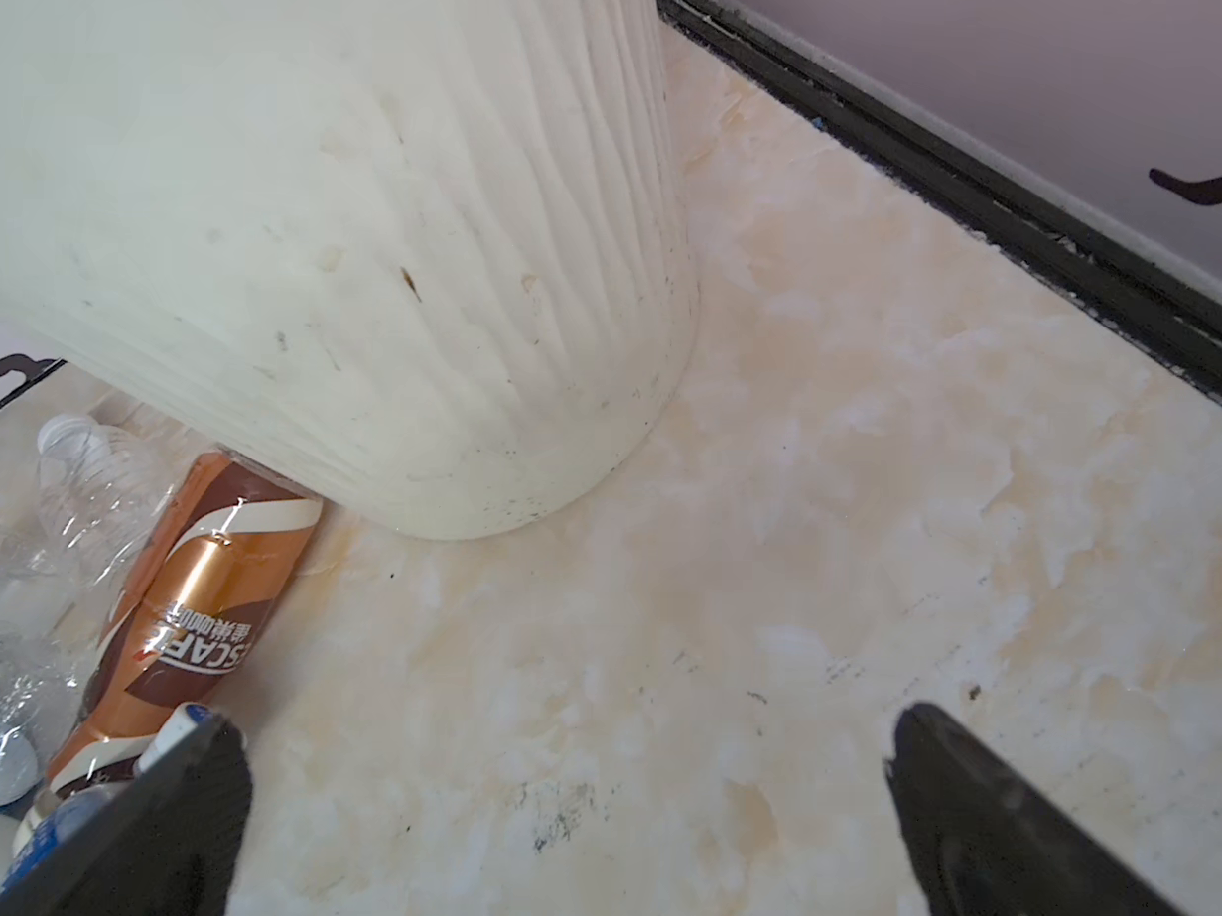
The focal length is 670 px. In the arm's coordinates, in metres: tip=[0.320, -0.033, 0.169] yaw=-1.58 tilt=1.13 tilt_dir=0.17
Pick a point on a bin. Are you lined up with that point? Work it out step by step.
Bin: at (313, 159)
Going straight down, the gripper lands at: (735, 822)
Error right in the image ≈ -0.037 m
Error up in the image ≈ 0.093 m
Image right, in the arm's axes = (cos(yaw), sin(yaw)) = (cos(-1.58), sin(-1.58)) = (-0.009, -1.000)
Image up, in the arm's axes = (-sin(yaw), cos(yaw)) = (1.000, -0.009)
Move = error right × image right + error up × image up = -0.037 × (-0.009, -1.000) + 0.093 × (1.000, -0.009) = (0.093, 0.036) m
Goal = tip + move = (0.320, -0.033) + (0.093, 0.036) = (0.413, 0.003) m
Distance to move = √(0.093² + 0.036²) = 0.100 m
Lined up (within 0.02 m)? 0.100 ≥ 0.02, so no
